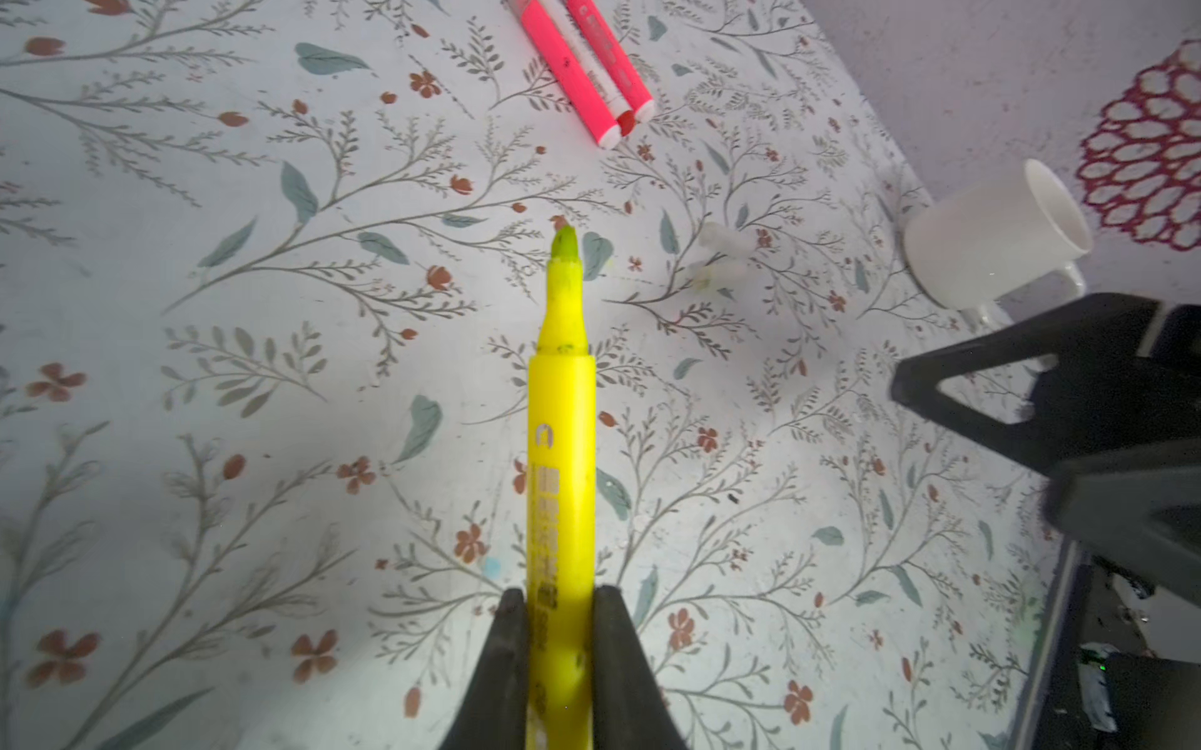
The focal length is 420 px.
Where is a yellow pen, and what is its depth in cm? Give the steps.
Location: (562, 455)
Edge pixels: (526, 487), (596, 487)
Size in pixels = 596 - 526 = 70 px
Physical size: about 1.5 cm
Distance = focal length * physical size / size in pixels = 420 * 1.5 / 70 = 9.0 cm
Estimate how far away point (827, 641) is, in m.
0.222
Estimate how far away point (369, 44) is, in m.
0.222
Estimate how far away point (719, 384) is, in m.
0.247
